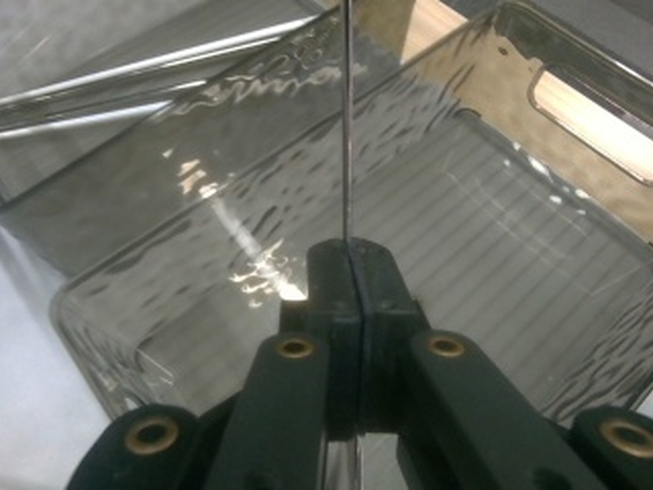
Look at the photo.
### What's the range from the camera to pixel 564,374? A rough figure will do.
0.22 meters

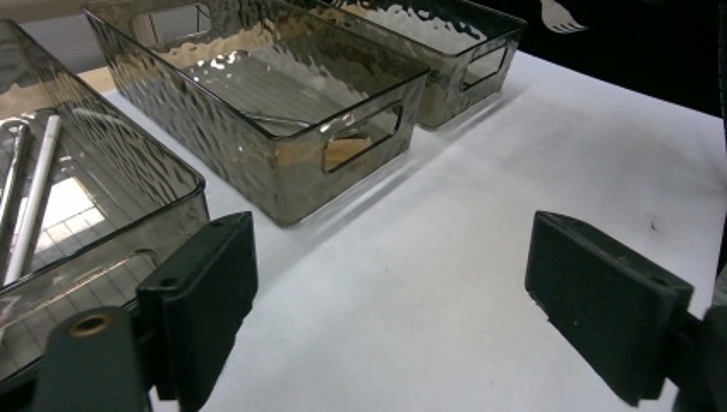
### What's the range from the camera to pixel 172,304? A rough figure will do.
0.06 meters

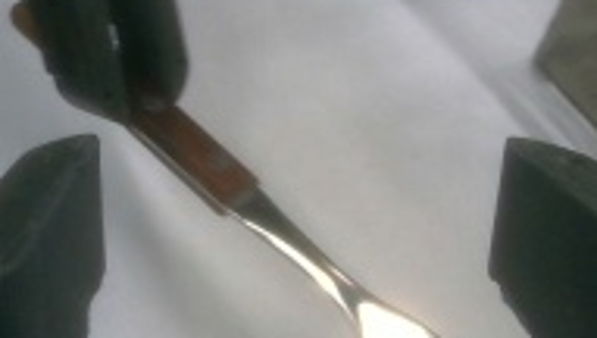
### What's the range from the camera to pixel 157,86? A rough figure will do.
0.19 meters

